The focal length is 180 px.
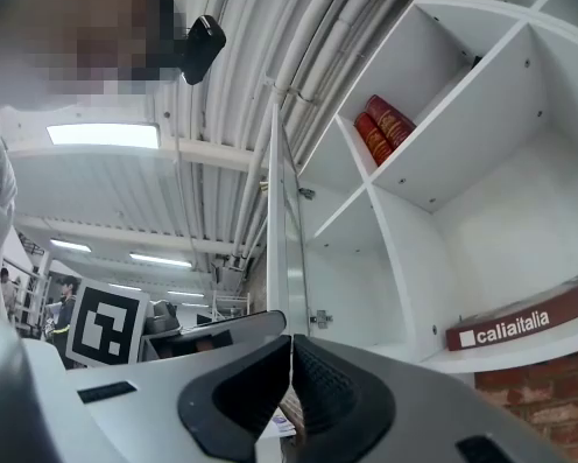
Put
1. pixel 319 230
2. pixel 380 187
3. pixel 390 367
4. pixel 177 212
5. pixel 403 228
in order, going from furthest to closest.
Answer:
pixel 177 212, pixel 319 230, pixel 380 187, pixel 403 228, pixel 390 367

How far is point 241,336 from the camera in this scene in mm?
144

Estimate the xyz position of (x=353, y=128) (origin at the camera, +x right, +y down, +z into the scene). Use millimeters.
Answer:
(179, -295, 454)

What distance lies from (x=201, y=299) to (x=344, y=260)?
3.755 metres

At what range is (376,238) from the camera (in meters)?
0.485

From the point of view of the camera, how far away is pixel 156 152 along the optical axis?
4.297 feet

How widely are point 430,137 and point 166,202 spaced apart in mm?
2734

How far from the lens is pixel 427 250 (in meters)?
0.282

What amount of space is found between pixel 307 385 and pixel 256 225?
2.021m

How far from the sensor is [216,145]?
1.541m

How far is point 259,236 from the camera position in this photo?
7.279ft

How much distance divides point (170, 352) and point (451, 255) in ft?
1.731

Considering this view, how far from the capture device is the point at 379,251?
52.9 cm

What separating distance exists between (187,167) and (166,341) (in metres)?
2.051

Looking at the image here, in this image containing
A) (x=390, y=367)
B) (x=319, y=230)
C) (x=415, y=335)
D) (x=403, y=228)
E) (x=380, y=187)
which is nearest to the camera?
(x=390, y=367)

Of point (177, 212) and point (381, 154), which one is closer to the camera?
point (381, 154)

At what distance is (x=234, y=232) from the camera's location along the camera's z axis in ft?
9.465

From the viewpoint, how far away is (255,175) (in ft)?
4.776

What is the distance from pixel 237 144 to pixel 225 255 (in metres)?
2.258

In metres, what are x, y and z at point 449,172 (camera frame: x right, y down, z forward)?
(0.314, -0.127, 0.270)

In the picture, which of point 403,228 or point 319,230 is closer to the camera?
point 403,228

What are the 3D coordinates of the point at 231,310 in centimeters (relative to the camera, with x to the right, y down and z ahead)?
(-97.7, 130.7, 269.5)

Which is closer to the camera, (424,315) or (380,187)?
(424,315)
